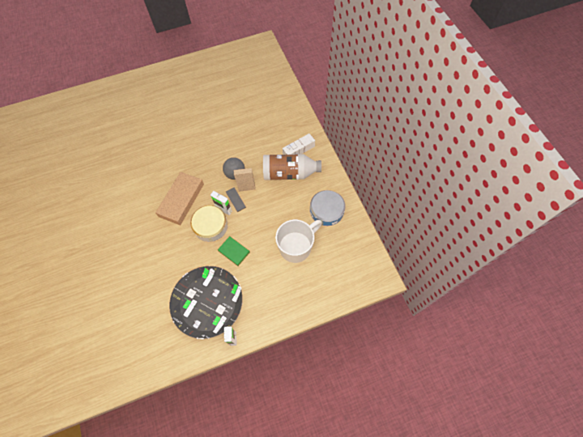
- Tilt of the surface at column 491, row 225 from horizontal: 90°
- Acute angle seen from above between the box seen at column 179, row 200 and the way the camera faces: 24°
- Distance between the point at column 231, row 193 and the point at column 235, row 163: 7.7 centimeters
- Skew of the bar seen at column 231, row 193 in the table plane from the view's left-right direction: 60°
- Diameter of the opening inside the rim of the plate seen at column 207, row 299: 15.8 centimeters
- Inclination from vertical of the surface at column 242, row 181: 0°
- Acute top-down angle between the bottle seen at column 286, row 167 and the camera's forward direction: 89°
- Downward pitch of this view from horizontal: 65°
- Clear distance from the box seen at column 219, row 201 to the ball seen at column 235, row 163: 6.6 centimeters
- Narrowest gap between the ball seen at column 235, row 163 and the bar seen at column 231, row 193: 1.8 centimeters
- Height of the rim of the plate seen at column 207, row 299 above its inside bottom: 1.9 centimeters
